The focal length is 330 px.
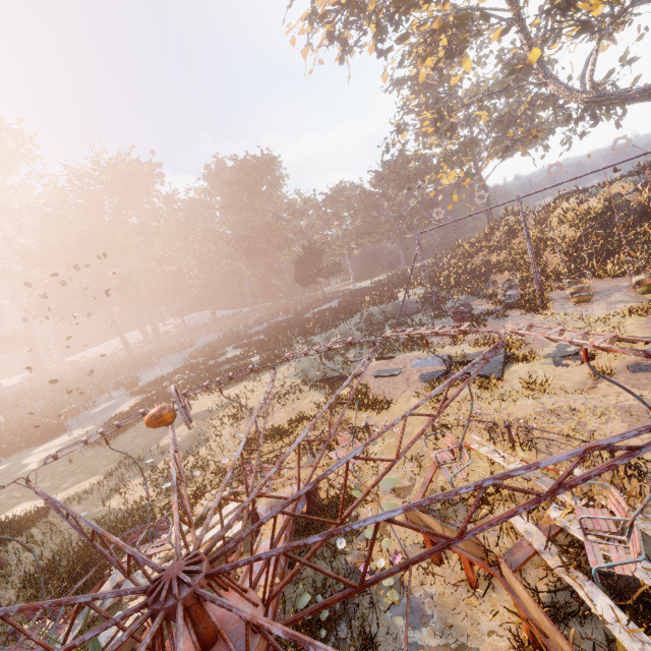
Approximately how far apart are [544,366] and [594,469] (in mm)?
10962

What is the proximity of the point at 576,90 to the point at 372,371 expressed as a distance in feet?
81.0

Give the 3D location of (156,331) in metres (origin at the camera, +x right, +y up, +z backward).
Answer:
(-33.06, -1.09, -63.53)

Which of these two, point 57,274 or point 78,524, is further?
point 57,274

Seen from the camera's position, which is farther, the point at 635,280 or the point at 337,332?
the point at 337,332

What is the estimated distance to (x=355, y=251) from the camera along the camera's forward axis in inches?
2913

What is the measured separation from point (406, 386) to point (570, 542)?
9071mm

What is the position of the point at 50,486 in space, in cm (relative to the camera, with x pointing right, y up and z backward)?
(-1216, -713, -1439)

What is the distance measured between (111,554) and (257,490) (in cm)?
218

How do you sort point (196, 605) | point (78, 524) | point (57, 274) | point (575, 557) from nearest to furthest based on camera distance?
point (196, 605), point (78, 524), point (575, 557), point (57, 274)

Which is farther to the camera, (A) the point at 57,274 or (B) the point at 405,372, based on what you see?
(A) the point at 57,274

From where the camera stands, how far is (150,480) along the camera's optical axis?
1190cm

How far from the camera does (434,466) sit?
738 cm

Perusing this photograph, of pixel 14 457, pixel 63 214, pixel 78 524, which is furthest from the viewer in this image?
pixel 63 214

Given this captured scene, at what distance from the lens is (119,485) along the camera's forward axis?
12297 mm

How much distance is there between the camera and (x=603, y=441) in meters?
2.58

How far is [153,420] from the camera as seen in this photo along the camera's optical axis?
21.1 ft

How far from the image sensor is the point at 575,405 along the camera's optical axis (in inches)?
344

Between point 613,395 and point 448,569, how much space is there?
7084 millimetres

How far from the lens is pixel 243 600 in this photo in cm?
355

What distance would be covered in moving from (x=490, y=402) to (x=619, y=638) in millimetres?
7020

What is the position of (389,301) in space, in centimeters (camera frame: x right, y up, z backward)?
(582, 219, -2981)

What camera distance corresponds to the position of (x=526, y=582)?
16.3 feet
